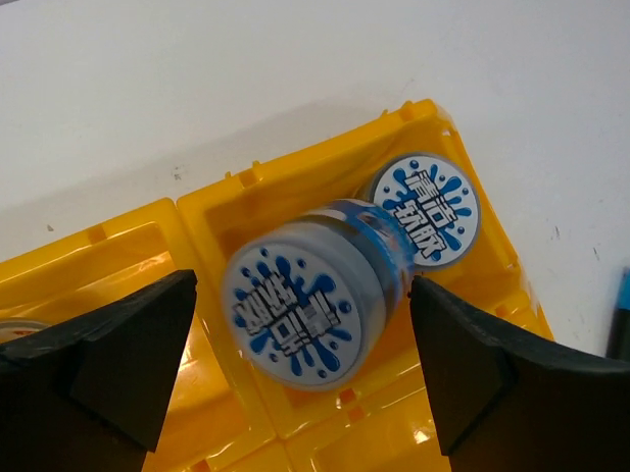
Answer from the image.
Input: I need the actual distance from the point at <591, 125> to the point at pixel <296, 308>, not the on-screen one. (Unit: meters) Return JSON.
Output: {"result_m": 0.309}
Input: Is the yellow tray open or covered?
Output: The yellow tray is open at the top.
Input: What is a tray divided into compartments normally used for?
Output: Keeping small items sorted
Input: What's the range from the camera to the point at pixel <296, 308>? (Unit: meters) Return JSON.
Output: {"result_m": 0.146}
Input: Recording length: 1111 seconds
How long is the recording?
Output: 1111 seconds
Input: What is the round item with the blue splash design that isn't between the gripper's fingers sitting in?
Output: A yellow tray compartment
